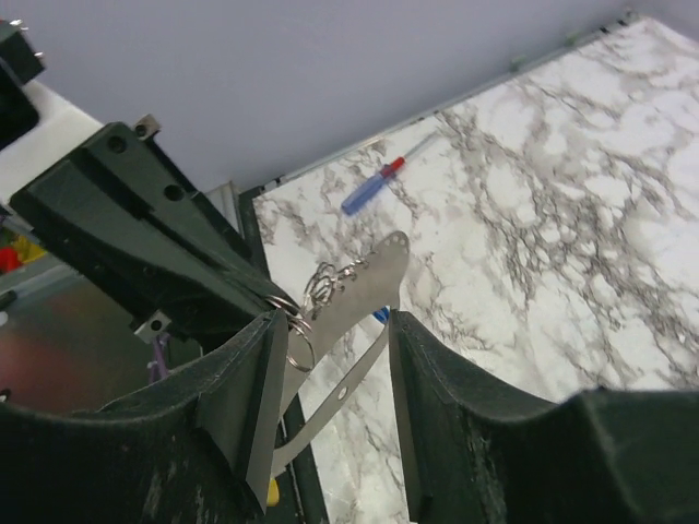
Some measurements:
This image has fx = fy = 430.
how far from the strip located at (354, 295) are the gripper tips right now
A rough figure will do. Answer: ~55 mm
